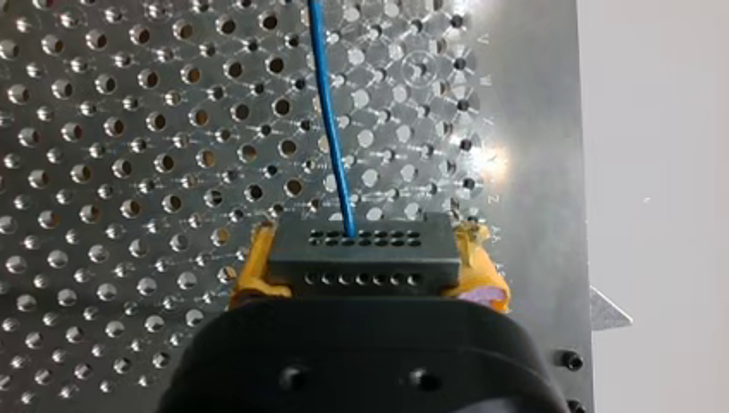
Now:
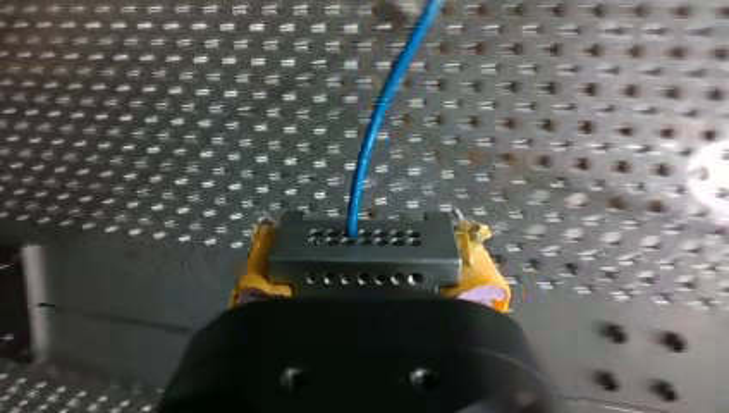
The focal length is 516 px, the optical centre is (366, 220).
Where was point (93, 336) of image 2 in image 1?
out of view
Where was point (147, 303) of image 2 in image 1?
out of view
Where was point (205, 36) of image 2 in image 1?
out of view
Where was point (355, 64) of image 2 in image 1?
out of view
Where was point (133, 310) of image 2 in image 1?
out of view
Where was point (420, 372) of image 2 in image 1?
on the gripper
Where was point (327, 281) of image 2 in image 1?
moved
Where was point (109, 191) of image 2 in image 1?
out of view
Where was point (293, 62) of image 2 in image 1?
out of view
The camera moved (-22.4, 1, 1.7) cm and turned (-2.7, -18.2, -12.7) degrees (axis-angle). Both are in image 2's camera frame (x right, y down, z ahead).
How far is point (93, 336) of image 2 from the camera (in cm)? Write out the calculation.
Same point in image 1: out of view, so can't triangulate
Depth ≈ 42.9 cm
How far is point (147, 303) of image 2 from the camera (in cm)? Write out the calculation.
Same point in image 1: out of view, so can't triangulate
Depth ≈ 40.8 cm
